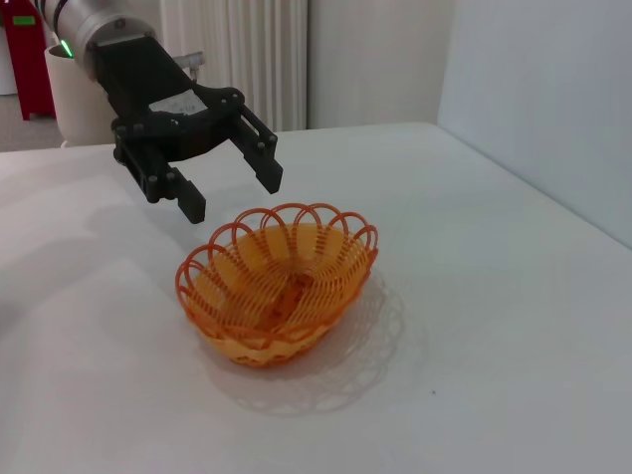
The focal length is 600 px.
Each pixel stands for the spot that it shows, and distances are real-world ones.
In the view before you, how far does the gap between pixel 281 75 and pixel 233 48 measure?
0.153 meters

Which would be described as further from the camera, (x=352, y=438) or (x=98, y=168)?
(x=98, y=168)

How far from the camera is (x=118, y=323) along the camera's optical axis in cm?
41.5

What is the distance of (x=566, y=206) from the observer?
0.603 m

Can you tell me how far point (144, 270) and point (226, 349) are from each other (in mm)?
142

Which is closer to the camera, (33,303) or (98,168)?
(33,303)

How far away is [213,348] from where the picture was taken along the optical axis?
39.4cm

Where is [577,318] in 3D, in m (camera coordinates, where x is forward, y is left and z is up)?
(0.432, -0.187, -0.058)

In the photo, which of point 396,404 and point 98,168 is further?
point 98,168

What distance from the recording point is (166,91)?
0.386 m

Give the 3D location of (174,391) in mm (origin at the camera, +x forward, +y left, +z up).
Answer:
(357, 83, -91)

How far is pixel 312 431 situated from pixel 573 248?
1.027 ft

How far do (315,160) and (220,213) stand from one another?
6.71 inches

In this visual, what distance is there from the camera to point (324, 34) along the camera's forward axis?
152.2cm

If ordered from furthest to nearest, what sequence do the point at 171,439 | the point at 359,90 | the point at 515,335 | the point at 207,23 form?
1. the point at 207,23
2. the point at 359,90
3. the point at 515,335
4. the point at 171,439

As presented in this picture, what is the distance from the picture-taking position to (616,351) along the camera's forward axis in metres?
0.400

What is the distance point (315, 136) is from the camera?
0.775 meters

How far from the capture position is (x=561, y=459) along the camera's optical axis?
1.043 feet

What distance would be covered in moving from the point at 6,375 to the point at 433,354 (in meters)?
0.264

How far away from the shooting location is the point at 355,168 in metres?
0.679

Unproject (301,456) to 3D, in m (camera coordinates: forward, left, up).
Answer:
(0.316, 0.008, -0.115)

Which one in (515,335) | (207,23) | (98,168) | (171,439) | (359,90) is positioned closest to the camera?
(171,439)

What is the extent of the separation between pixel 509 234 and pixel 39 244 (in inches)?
16.03
